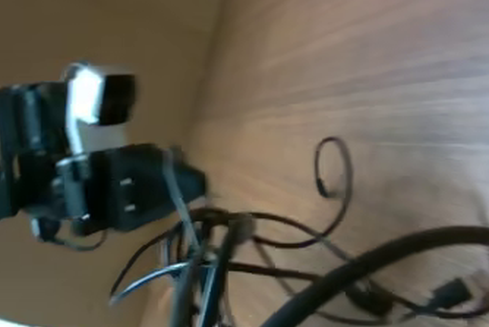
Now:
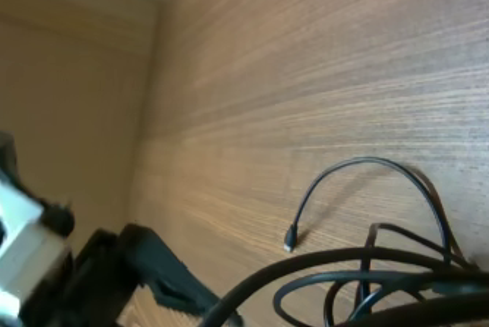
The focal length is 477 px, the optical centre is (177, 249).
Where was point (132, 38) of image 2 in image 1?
[196, 13]
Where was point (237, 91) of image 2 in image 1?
[310, 76]
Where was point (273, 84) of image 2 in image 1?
[352, 71]
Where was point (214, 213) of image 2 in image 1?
[273, 203]
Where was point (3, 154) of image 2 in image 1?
moved
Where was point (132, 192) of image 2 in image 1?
hidden
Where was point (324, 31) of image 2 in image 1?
[420, 16]
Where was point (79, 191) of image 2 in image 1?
hidden
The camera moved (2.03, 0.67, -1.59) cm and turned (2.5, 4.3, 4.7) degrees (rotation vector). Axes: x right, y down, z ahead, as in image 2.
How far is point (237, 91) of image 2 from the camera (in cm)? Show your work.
Match in image 1: (310, 76)
Lens distortion: small
With the camera's turn undone = (310, 76) rotated by (-2.5, -4.3, -4.7) degrees = (257, 93)
Disparity in x = 257 − 237 = 20 px
Pixels from centre = 257 − 177 = 80 px
Depth = (focal length × move right − pixels from centre × move ahead) / disparity = (477 × 2.03 − 80 × (-1.59)) / 20 = (968.31 − (-127.2)) / 20 = 1095.51 / 20 = 54.8 cm
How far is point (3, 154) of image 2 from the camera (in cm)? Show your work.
Match in image 1: it moved, so can't triangulate
Depth by eye ≈ 27.4 cm
